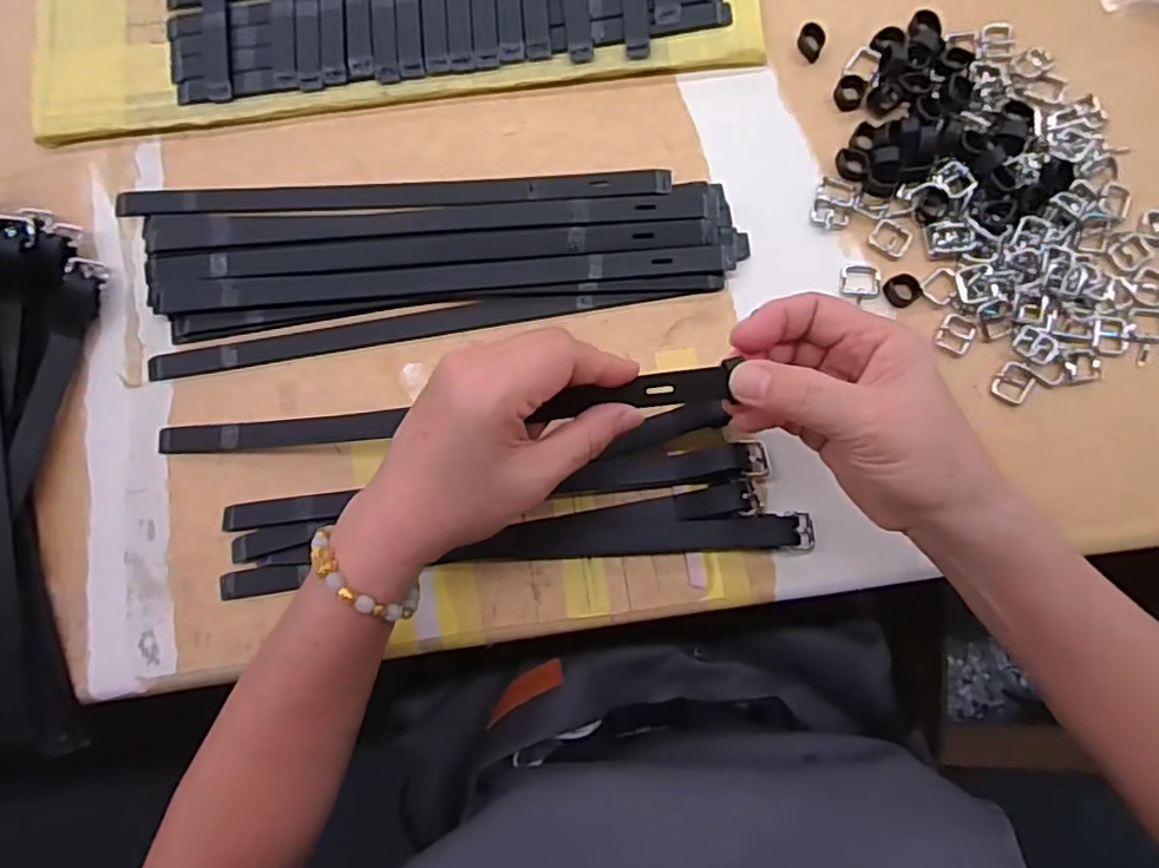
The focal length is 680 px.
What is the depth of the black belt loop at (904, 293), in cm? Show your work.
Endpoints: (886, 300), (918, 281)
True size ~ 2.1 cm
Size in pixels = sqrt((918 - 886)**2 + (300 - 281)**2) = 37 px
Depth = focal length * true size / size in pixels = 680 * 2.1 / 37 = 38.6 cm
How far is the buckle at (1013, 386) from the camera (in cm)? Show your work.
Endpoints: (1025, 364), (999, 401)
True size ~ 2.5 cm
Size in pixels = sqrt((1025 - 999)**2 + (401 - 364)**2) = 45 px
Depth = focal length * true size / size in pixels = 680 * 2.5 / 45 = 37.8 cm
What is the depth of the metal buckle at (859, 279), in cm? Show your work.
Endpoints: (839, 281), (880, 281)
True size ~ 2.4 cm
Size in pixels = 880 - 839 = 41 px
Depth = focal length * true size / size in pixels = 680 * 2.4 / 41 = 39.8 cm
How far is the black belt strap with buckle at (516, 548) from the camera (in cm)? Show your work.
Endpoints: (222, 577), (813, 526)
True size ~ 33.8 cm
Size in pixels = sqrt((813 - 222)**2 + (577 - 526)**2) = 593 px
Depth = focal length * true size / size in pixels = 680 * 33.8 / 593 = 38.8 cm
